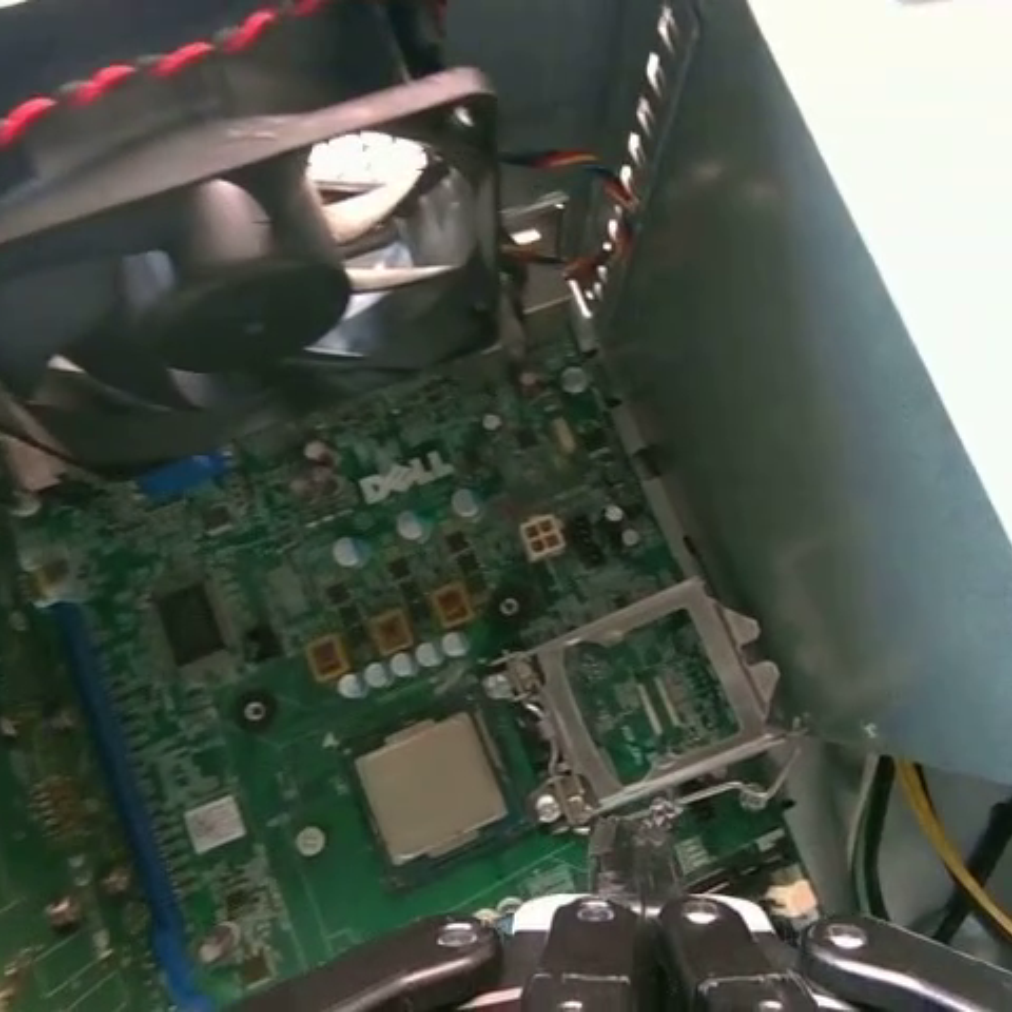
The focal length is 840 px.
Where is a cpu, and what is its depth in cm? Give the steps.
Position in the image: (429, 787)
Opposite edges: (371, 814), (493, 762)
Span in the image = √((493 − 371)² + (814 − 762)²) = 133 px
Physical span ≈ 3.5 cm
Distance = focal length × physical span / span in the image = 840 × 3.5 / 133 = 22.1 cm
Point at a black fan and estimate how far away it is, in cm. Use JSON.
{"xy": [226, 235], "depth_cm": 13.0}
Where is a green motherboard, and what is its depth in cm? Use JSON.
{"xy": [226, 635], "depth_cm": 23.0}
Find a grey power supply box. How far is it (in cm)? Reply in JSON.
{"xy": [920, 380], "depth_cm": 11.3}
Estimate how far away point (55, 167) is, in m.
0.101
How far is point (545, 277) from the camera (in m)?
0.226
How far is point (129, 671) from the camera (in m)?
0.227
